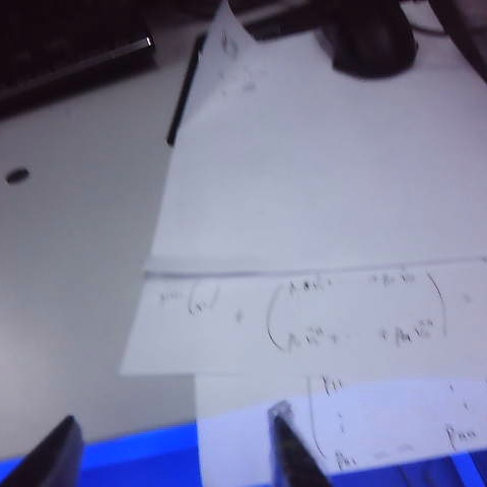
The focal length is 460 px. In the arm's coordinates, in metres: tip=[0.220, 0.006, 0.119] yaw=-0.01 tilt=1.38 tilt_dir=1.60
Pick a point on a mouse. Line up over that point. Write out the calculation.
Mouse: pixel (372, 46)
Where the gripper would land: below the picture
Offset right in the picture ≈ 0.116 m
Offset up in the picture ≈ 0.343 m
Picture right, in the arm's axes = (cos(yaw), sin(yaw)) = (cos(-0.01), sin(-0.01)) = (1.000, -0.010)
Picture up, in the arm's axes = (-sin(yaw), cos(yaw)) = (0.010, 1.000)
Move = offset right × picture right + offset up × picture up = 0.116 × (1.000, -0.010) + 0.343 × (0.010, 1.000) = (0.119, 0.342) m
Goal = tip + move = (0.220, 0.006) + (0.119, 0.342) = (0.339, 0.348) m
Distance to move = √(0.119² + 0.342²) = 0.362 m
Lined up to begin with (within 0.02 m)? 0.362 ≥ 0.02, so no
